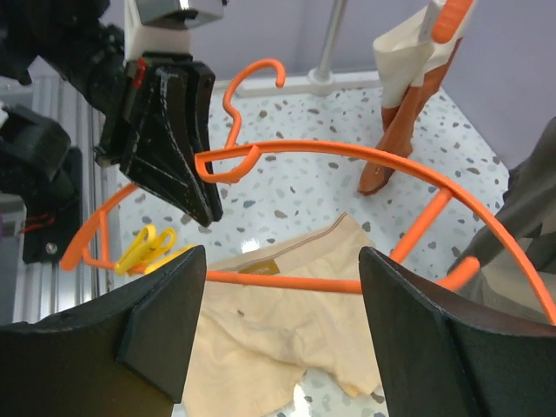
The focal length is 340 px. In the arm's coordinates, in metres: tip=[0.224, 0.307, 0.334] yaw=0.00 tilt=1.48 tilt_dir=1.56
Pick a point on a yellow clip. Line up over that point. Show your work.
Yellow clip: at (148, 248)
Spot straight below the gripper: (253, 376)
Offset right in the image ≈ -0.090 m
Offset up in the image ≈ 0.055 m
Image right, in the arm's axes = (cos(yaw), sin(yaw)) = (cos(0.00), sin(0.00)) = (1.000, 0.000)
Image up, in the arm's axes = (-sin(yaw), cos(yaw)) = (0.000, 1.000)
Move = offset right × image right + offset up × image up = -0.090 × (1.000, 0.000) + 0.055 × (0.000, 1.000) = (-0.090, 0.055) m
Target = tip + move = (0.224, 0.307) + (-0.090, 0.055) = (0.134, 0.362) m
Distance to move = √((-0.090)² + 0.055²) = 0.105 m
Lined up before moving (within 0.02 m)? 0.105 ≥ 0.02, so no
